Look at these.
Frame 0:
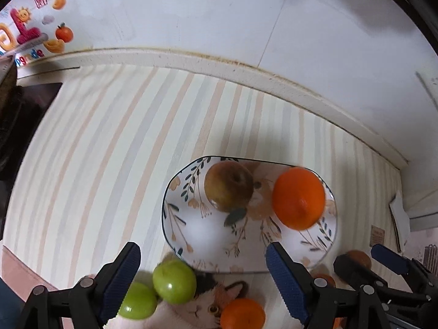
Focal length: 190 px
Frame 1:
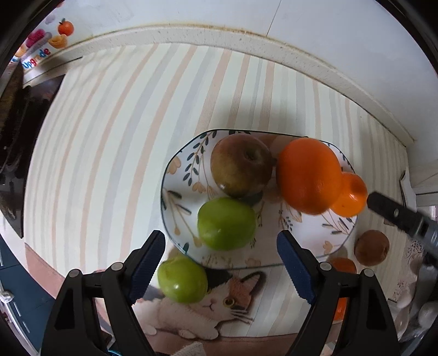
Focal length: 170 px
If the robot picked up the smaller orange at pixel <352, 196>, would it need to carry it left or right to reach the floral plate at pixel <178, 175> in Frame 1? left
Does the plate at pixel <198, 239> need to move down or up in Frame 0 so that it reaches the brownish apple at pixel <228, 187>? up
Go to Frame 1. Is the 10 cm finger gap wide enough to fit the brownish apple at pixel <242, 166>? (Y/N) Y
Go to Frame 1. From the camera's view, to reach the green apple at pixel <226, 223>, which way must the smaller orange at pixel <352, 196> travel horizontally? left
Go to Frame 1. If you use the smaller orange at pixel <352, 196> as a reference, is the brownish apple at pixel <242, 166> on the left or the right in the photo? left
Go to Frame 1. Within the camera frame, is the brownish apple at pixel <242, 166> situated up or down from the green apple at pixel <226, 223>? up
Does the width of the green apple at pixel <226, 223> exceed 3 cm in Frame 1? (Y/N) Y
